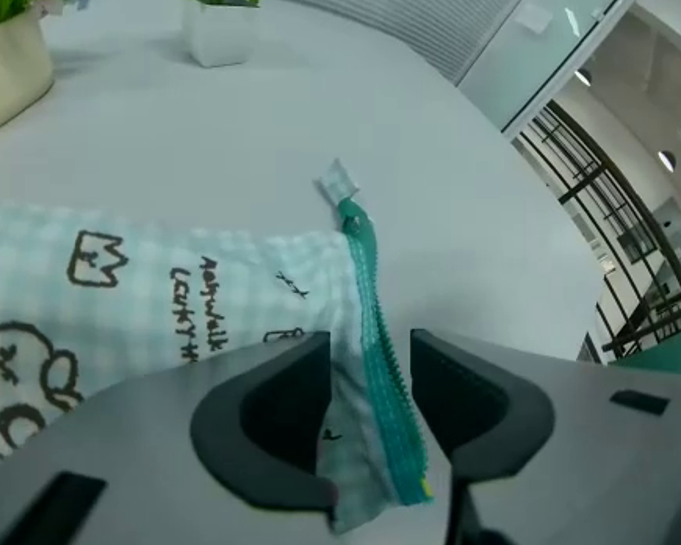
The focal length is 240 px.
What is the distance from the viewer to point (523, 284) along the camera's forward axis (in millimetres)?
195

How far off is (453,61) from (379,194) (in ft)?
3.90

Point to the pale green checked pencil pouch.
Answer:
[110,292]

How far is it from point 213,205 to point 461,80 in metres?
1.38

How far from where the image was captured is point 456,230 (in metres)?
0.19

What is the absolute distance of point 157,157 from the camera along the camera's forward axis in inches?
4.91

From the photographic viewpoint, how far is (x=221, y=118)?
0.16 m

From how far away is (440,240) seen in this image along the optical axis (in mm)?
179

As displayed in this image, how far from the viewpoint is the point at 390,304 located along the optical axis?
14.0cm

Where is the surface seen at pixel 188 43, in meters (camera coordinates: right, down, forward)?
(-0.172, -0.224, 0.156)

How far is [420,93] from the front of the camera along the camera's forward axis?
1.124 ft

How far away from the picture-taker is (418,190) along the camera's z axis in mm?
199

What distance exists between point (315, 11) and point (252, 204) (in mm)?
782

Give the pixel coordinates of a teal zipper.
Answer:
[381, 339]

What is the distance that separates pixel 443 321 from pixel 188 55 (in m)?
0.36

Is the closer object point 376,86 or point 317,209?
point 317,209

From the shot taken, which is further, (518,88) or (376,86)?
(518,88)

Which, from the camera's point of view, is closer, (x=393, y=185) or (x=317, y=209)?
(x=317, y=209)

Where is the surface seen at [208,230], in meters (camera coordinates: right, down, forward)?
(-0.072, -0.020, 0.122)
